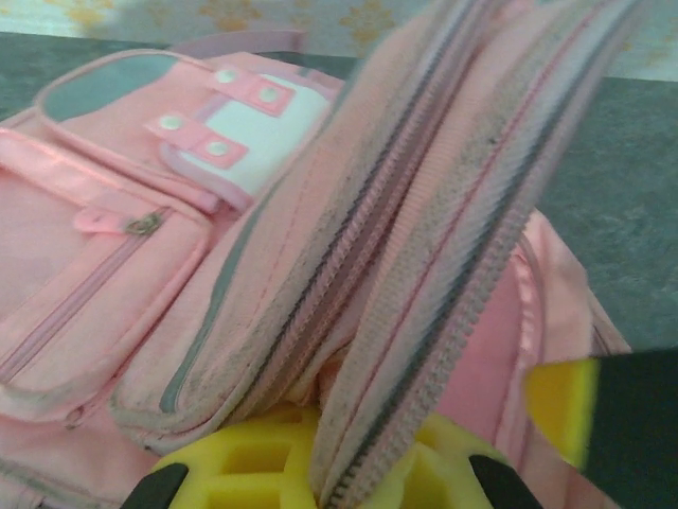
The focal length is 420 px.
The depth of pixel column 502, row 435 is 21.4 cm.
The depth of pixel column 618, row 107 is 48.6 cm.
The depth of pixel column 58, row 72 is 39.4 cm.
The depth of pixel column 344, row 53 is 46.8 cm.
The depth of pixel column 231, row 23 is 43.0 cm.
